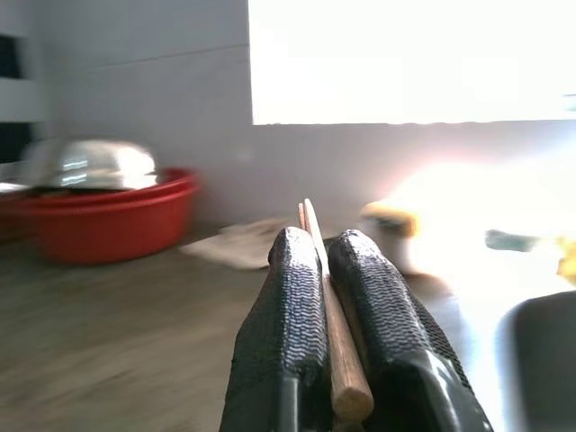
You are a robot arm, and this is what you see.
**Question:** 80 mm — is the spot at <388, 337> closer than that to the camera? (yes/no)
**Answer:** yes

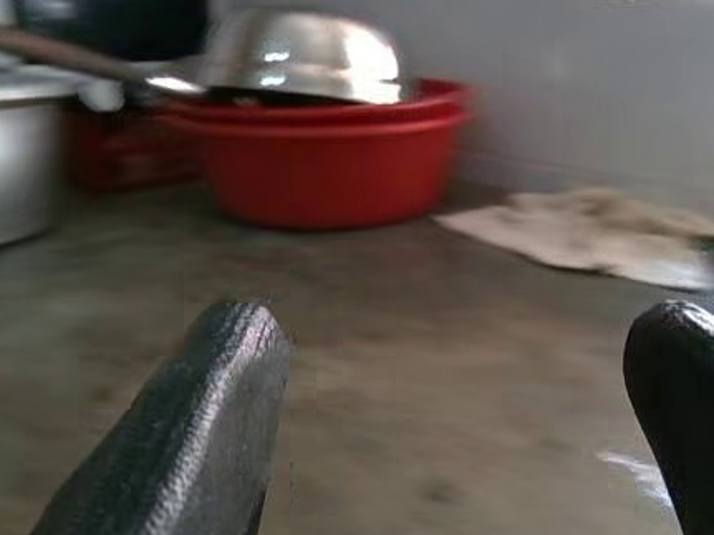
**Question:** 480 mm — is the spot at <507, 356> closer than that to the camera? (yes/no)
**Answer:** yes

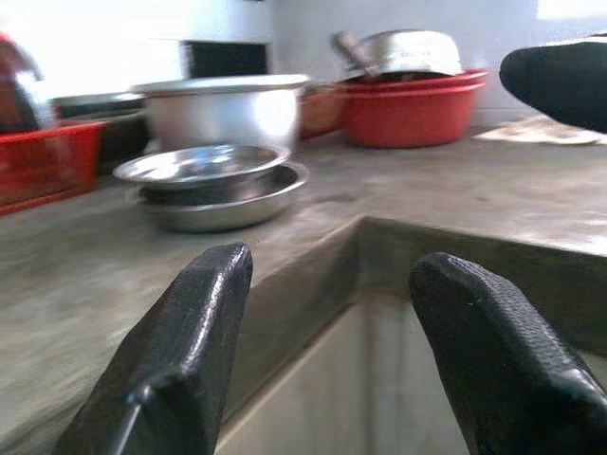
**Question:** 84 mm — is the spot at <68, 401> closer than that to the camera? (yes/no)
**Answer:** no

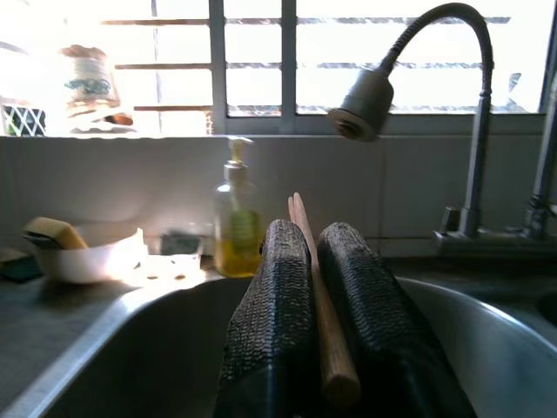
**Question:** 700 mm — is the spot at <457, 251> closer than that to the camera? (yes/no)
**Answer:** yes

